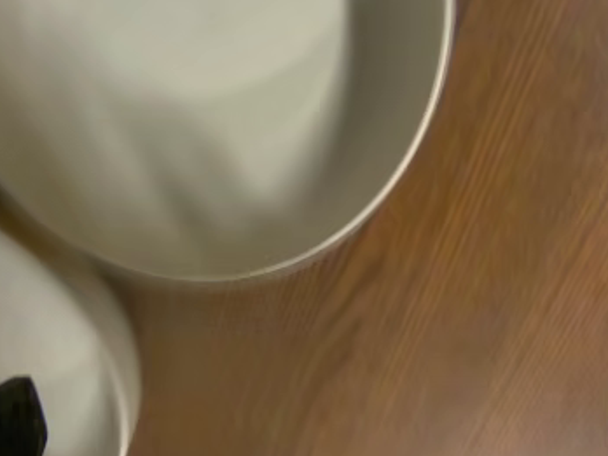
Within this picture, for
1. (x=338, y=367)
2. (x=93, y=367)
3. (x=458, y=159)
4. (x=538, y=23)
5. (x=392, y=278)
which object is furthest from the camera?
(x=93, y=367)

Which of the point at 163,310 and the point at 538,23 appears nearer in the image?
the point at 538,23

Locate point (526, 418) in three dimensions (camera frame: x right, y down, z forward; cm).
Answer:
(10.6, 9.0, 27.0)

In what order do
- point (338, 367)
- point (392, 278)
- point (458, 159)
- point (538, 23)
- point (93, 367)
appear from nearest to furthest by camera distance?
point (538, 23)
point (458, 159)
point (392, 278)
point (338, 367)
point (93, 367)

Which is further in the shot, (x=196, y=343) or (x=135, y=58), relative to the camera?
(x=196, y=343)

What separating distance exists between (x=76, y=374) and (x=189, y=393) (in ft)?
0.24

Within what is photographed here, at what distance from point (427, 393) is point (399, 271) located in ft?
0.22

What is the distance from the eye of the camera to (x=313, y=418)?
303 mm

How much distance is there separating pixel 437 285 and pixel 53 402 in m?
0.25

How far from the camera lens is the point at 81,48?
0.25 metres

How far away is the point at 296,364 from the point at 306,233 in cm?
8.9

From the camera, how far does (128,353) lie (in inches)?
12.15

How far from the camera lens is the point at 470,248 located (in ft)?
0.80

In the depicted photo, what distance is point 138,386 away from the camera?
1.053ft

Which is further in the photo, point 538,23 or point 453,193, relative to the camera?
point 453,193

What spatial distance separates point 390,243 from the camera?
0.25 m

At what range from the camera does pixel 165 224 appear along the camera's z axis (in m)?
0.25

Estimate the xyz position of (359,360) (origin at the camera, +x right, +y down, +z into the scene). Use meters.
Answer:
(0.027, 0.065, 0.282)

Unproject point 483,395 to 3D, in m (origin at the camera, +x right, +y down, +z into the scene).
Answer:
(0.085, 0.080, 0.271)

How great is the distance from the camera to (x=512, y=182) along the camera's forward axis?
22.8cm

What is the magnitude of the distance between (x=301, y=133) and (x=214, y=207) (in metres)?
0.06

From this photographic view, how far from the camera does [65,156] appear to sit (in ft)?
0.81

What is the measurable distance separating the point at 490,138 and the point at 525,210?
3.4cm
